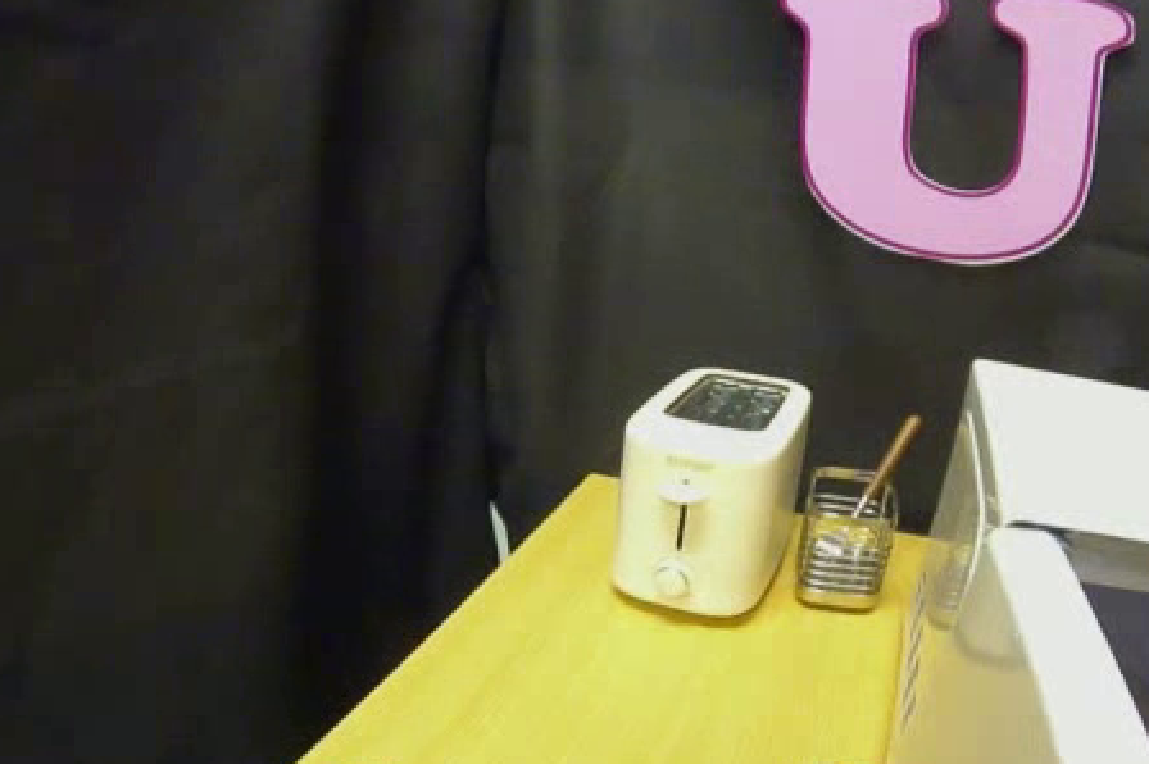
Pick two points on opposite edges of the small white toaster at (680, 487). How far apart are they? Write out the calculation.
Physical size ≈ 12.7 cm
Opposite edges: (619, 477), (791, 506)
Size in pixels = √((791 − 619)² + (506 − 477)²) = 174 px
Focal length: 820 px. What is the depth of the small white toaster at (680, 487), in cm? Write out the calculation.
Depth = focal length × physical size ÷ size in pixels = 820 × 12.7 ÷ 174 = 59.9 cm
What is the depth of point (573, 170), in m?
0.797
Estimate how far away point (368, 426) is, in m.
0.752
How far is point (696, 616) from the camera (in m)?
0.610
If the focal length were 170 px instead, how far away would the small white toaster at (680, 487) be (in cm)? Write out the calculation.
Depth = focal length × physical size ÷ size in pixels = 170 × 12.7 ÷ 174 = 12.4 cm
